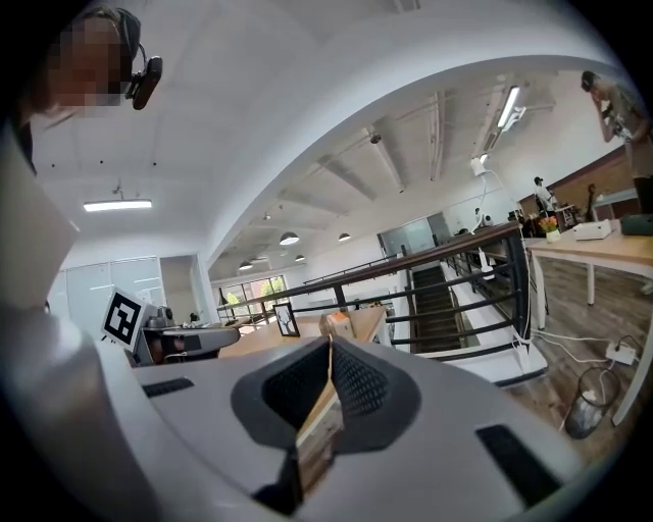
What depth would a depth sensor at the camera report for the small box at (336, 324) (m)? Answer in JSON.
=> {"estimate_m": 0.59}
Tell me the distance between the camera and the surface at (378, 127). (in m) Answer in JSON.
=> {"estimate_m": 2.72}
Compute the depth difference, the surface at (293, 209) minus the surface at (423, 257). (in m) Answer in JSON.
=> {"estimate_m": 4.56}
What distance separates the surface at (286, 135) from the small box at (336, 324) (m)? Answer in JSON.
=> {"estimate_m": 1.91}
